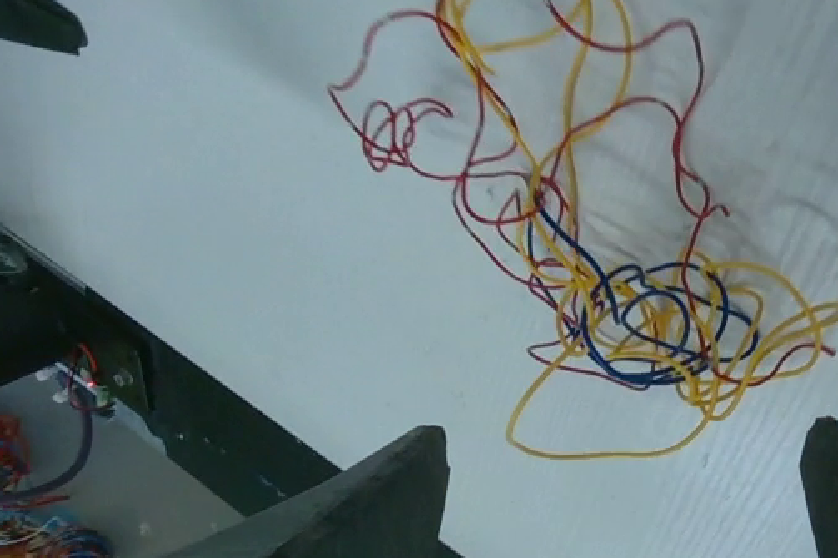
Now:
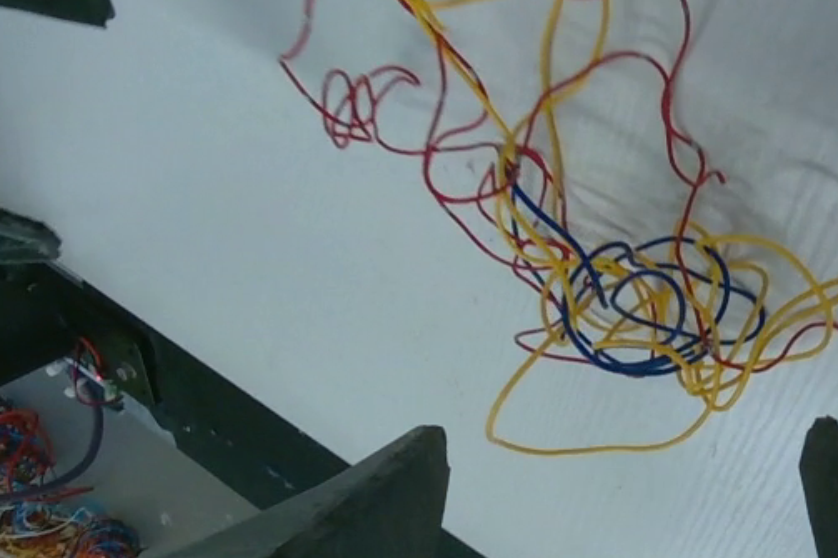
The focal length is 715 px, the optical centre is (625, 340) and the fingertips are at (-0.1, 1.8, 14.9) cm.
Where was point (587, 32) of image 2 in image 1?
[610, 79]
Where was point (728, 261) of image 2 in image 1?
[728, 286]
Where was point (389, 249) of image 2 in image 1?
[409, 265]
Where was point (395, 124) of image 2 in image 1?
[427, 151]
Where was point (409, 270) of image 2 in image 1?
[427, 286]
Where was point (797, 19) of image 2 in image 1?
[796, 77]
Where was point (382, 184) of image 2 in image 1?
[400, 205]
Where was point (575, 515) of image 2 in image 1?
[571, 522]
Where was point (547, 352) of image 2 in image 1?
[562, 363]
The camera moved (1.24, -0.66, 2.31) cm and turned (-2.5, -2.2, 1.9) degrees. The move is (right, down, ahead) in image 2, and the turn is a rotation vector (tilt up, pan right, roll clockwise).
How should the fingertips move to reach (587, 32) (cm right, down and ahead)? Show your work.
Match in image 1: (610, 79)
Lens distortion: small
Without the rotation = (610, 79) rotated by (2.5, 2.2, -1.9) degrees = (628, 43)
Parallax in x = 628 - 587 = 41 px
Pixels from centre = 628 - 625 = 3 px
Depth = (focal length * move right - pixels from centre * move ahead) / parallax = (715 * 1.24 - 3 * 2.31) / 41 = (886.6 - 6.93) / 41 = 879.67 / 41 = 21.5 cm
Right of the camera = (x - centre x) * depth / focal length = (587 - 625) * 21.5 / 715 = -1.1 cm
Down from the camera = (y - centre y) * depth / focal length = (32 - 340) * 21.5 / 715 = -9.3 cm
Offset = (right, down, depth) - fingertips = (-1.1, -9.3, 21.5) - (-0.1, 1.8, 14.9) = (-1.0, -11.1, 6.6) cm
Would the fingertips close on that exact spot? no
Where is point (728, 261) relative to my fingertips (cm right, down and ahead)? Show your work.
Match in image 1: (728, 286)
Lens distortion: small
Without the rotation = (728, 286) rotated by (2.5, 2.2, -1.9) degrees = (754, 250)
Parallax in x = 754 - 728 = 26 px
Pixels from centre = 754 - 625 = 129 px
Depth = (focal length * move right - pixels from centre * move ahead) / parallax = (715 * 1.24 - 129 * 2.31) / 26 = (886.6 - 297.99) / 26 = 588.61 / 26 = 22.6 cm
Right of the camera = (x - centre x) * depth / focal length = (728 - 625) * 22.6 / 715 = 3.3 cm
Down from the camera = (y - centre y) * depth / focal length = (261 - 340) * 22.6 / 715 = -2.5 cm
Offset = (right, down, depth) - fingertips = (3.3, -2.5, 22.6) - (-0.1, 1.8, 14.9) = (3.4, -4.3, 7.7) cm
Would the fingertips close on that exact spot? no
